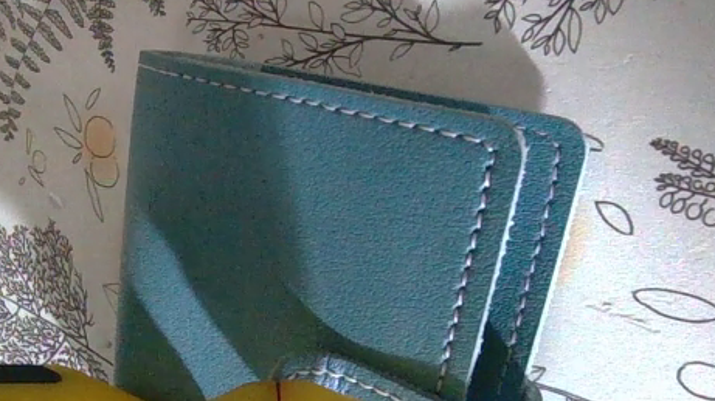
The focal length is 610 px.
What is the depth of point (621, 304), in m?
0.09
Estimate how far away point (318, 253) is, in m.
0.10
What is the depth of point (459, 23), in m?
0.10
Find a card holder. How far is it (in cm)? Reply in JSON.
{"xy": [317, 222], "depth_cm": 9.4}
